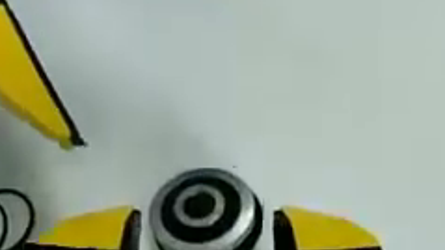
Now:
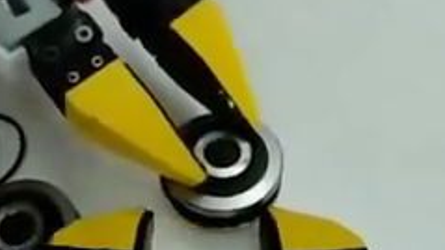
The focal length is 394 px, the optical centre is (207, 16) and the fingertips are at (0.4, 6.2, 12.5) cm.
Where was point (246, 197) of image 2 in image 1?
[224, 239]
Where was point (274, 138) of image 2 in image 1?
[249, 187]
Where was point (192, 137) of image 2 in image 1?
[173, 193]
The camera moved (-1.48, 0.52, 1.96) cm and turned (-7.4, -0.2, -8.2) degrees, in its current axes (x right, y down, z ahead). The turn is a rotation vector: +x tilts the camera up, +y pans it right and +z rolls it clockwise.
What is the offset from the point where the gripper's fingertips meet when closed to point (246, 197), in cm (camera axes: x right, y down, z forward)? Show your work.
Same point in image 1: (224, 239)
Lens distortion: too large to triangulate
Estimated depth ~ 11.6 cm
Right of the camera ~ 1.3 cm
Down from the camera ~ 5.8 cm
Offset = (right, down, depth) - fingertips = (1.3, 5.8, 11.6) - (0.4, 6.2, 12.5) = (0.9, -0.4, -0.9) cm
Would closing now pinch that exact spot? yes
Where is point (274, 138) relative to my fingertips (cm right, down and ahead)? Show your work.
Same point in image 1: (249, 187)
Lens distortion: large, but it mostly cancels out here
Without the rotation = (249, 187) rotated by (7.4, 0.2, 8.2) degrees = (228, 134)
Parallax in x = 228 - 274 = -46 px
Pixels from centre = 228 - 207 = 21 px
Depth = (focal length * move right - pixels from centre * move ahead) / parallax = (394 * (-1.48) - 21 * 1.96) / (-46) = (-583.12 - 41.16) / (-46) = -624.28 / (-46) = 13.6 cm
Right of the camera ~ 2.4 cm
Down from the camera ~ 4.4 cm
Offset = (right, down, depth) - fingertips = (2.4, 4.4, 13.6) - (0.4, 6.2, 12.5) = (2.0, -1.8, 1.1) cm
Would closing now pinch that exact spot? maybe
